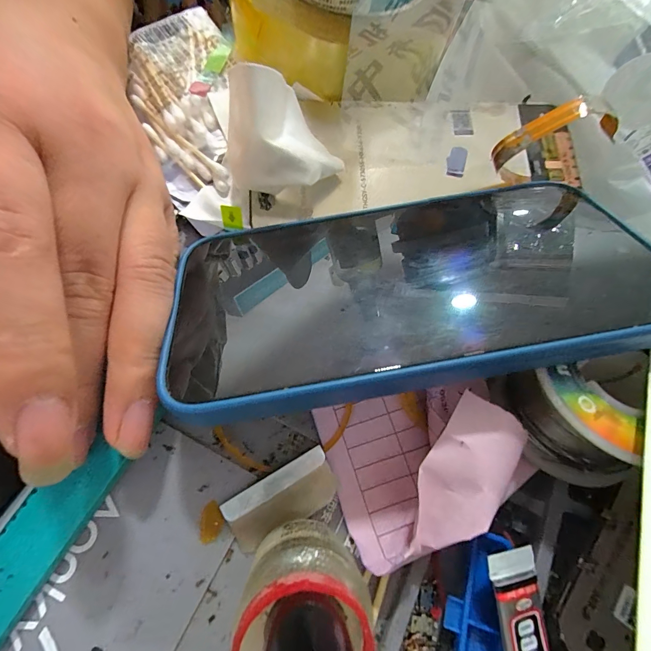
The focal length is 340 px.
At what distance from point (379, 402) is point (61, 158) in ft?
0.402

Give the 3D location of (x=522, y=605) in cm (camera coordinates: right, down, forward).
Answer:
(5.8, 8.3, 9.9)

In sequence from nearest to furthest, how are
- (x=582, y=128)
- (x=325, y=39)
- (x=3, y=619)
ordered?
(x=3, y=619) → (x=325, y=39) → (x=582, y=128)

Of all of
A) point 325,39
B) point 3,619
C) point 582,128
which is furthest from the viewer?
point 582,128

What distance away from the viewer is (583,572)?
0.356 feet

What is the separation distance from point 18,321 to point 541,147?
0.215 metres

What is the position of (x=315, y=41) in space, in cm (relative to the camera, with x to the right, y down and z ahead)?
(-0.4, -12.3, 14.5)

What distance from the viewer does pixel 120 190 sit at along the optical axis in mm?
102

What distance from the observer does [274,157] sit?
0.128 metres

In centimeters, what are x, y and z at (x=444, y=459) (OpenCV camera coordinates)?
(3.6, 4.1, 10.3)

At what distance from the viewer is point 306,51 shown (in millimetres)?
153

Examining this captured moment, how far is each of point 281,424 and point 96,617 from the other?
7.9 cm

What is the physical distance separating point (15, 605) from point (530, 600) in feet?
0.498

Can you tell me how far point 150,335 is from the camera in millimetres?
103

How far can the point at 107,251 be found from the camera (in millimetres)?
99

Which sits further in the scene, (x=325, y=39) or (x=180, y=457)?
(x=325, y=39)

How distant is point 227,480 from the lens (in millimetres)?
120

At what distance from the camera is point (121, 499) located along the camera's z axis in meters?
0.114

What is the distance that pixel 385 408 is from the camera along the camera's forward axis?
0.415 feet

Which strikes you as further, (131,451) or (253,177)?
(253,177)

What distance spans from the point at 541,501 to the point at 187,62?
0.247 metres

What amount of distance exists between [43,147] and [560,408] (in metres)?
0.158
